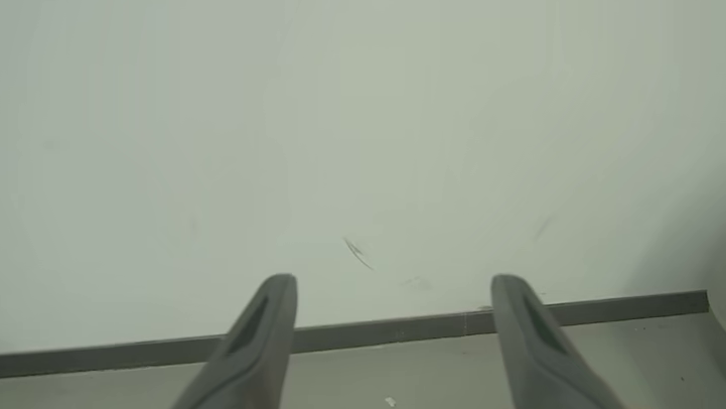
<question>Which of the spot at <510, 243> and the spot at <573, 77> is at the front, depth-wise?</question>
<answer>Closer: the spot at <573, 77></answer>
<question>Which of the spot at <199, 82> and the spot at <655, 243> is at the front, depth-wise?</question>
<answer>Closer: the spot at <199, 82></answer>
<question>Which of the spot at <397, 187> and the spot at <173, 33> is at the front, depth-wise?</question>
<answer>Closer: the spot at <173, 33></answer>
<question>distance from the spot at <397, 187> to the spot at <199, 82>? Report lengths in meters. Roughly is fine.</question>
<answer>approx 0.25 meters</answer>
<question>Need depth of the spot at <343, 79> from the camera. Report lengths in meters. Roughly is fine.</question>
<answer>Maybe 0.55 meters.</answer>
